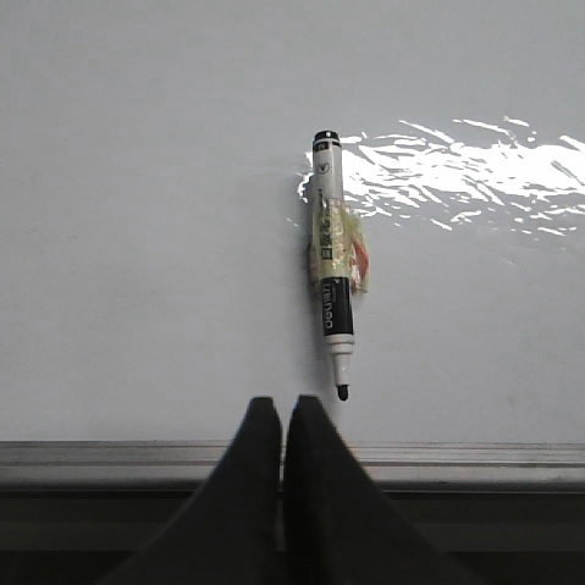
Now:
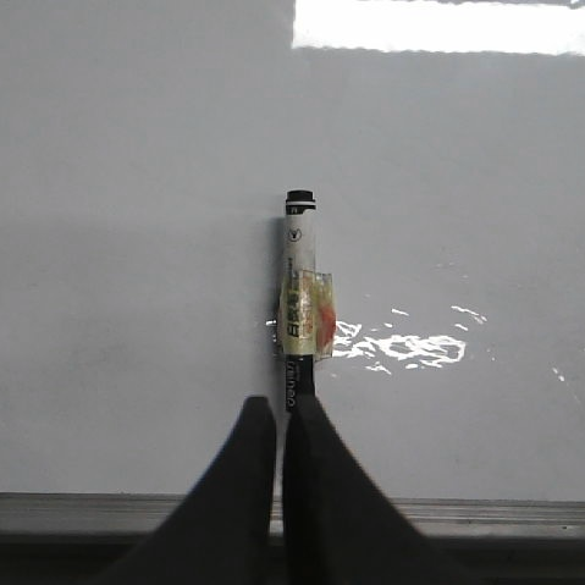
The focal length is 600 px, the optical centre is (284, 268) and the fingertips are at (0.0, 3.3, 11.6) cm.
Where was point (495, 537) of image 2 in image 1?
[564, 481]
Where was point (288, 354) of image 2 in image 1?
[323, 277]
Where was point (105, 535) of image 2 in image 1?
[135, 484]
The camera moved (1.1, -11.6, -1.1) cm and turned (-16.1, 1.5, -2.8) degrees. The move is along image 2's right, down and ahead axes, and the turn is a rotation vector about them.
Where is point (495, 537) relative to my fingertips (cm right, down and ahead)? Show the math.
Same point in image 1: (564, 481)
Lens distortion: small
Corrected for the turn = (564, 481) rotated by (16.1, -1.5, 2.8) degrees = (523, 315)
Disparity in y = 315 − 537 = -222 px
Pixels from centre = 315 − 268 = 47 px
Depth = (focal length × move down − pixels from centre × move ahead) / disparity = (600 × (-11.6) − 47 × (-1.1)) / (-222) = (-6960 − (-51.7)) / (-222) = -6908.3 / (-222) = 31.1 cm
Right of the camera ≈ 10.8 cm
Down from the camera ≈ 13.8 cm
From the fingertips = (right, down, depth) − fingertips = (10.8, 13.8, 31.1) − (0.0, 3.3, 11.6) = (10.8, 10.5, 19.5) cm
Between the fingers? no
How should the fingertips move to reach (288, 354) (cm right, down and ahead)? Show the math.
Same point in image 1: (323, 277)
Lens distortion: small
Corrected for the turn = (323, 277) rotated by (16.1, -1.5, 2.8) degrees = (312, 106)
Disparity in y = 106 − 354 = -248 px
Pixels from centre = 106 − 268 = -162 px
Depth = (focal length × move down − pixels from centre × move ahead) / disparity = (600 × (-11.6) − (-162) × (-1.1)) / (-248) = (-6960 − 178.2) / (-248) = -7138.2 / (-248) = 28.8 cm
Right of the camera = (x − centre x) × depth / focal length = (288 − 284) × 28.8 / 600 = 0.2 cm
Down from the camera = (y − centre y) × depth / focal length = (354 − 268) × 28.8 / 600 = 4.1 cm
From the fingertips = (right, down, depth) − fingertips = (0.2, 4.1, 28.8) − (0.0, 3.3, 11.6) = (0.2, 0.8, 17.2) cm
Between the fingers? no
